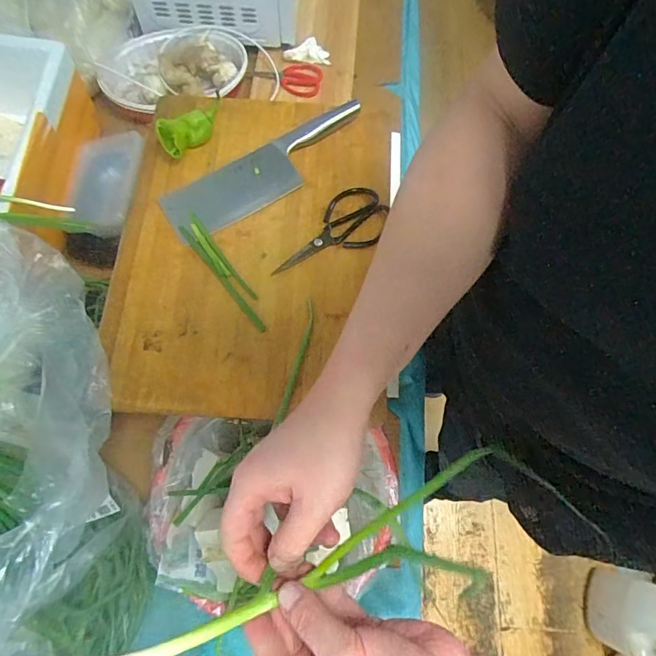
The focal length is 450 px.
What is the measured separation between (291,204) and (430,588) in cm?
116.4

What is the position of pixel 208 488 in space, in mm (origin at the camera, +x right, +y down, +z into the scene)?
(-134, 180, 503)

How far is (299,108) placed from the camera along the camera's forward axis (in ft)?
2.16

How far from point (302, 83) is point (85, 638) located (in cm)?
93.2

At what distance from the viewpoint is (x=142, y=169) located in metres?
0.62

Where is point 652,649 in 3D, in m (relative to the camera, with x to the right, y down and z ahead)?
(0.761, 0.752, 1.048)

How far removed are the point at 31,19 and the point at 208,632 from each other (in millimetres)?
1120

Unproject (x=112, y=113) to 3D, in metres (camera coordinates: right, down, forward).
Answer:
(-0.406, -0.404, 0.843)

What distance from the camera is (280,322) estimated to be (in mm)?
545

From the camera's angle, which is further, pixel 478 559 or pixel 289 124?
pixel 478 559

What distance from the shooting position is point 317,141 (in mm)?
632

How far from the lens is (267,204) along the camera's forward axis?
604 millimetres

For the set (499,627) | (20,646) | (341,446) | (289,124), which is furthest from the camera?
(499,627)

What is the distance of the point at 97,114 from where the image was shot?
0.82 meters

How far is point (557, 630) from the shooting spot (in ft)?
4.16

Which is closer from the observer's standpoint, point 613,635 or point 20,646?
point 20,646

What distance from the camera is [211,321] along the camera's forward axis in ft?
1.79

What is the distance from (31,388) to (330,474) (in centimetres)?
47.7

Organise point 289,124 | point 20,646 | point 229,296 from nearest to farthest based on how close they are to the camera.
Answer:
1. point 20,646
2. point 229,296
3. point 289,124

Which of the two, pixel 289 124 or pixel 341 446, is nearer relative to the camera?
pixel 341 446

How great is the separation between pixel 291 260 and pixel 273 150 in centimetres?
17.2

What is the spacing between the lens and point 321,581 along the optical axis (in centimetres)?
30.3

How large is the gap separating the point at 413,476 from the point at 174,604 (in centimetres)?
34.4
